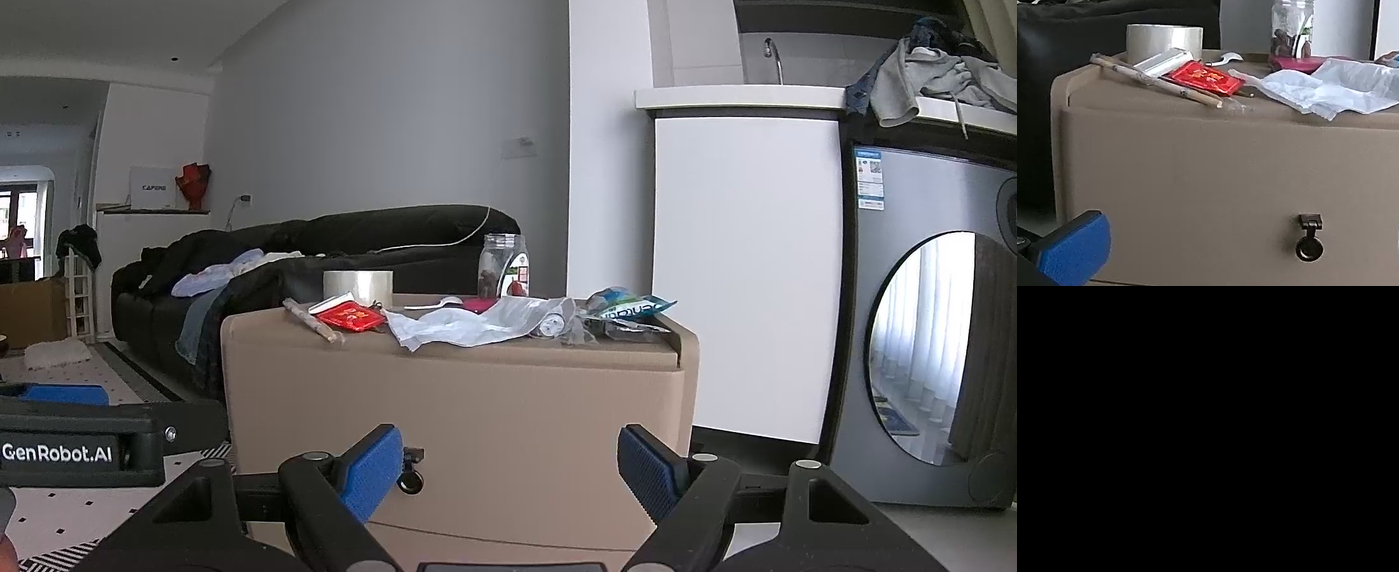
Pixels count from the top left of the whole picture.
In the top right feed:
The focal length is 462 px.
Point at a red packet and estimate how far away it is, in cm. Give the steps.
Position in the image: (1202, 79)
Endpoints: (1176, 69), (1238, 90)
Span in pixels = sqrt((1238 - 1176)**2 + (90 - 69)**2) = 65 px
Physical span ~ 6.0 cm
Depth = focal length * physical span / span in pixels = 462 * 6.0 / 65 = 42.6 cm
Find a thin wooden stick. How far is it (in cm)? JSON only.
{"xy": [1155, 81], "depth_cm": 41.0}
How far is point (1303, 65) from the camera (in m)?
0.559
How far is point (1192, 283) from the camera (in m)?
0.378
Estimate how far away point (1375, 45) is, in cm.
116.4
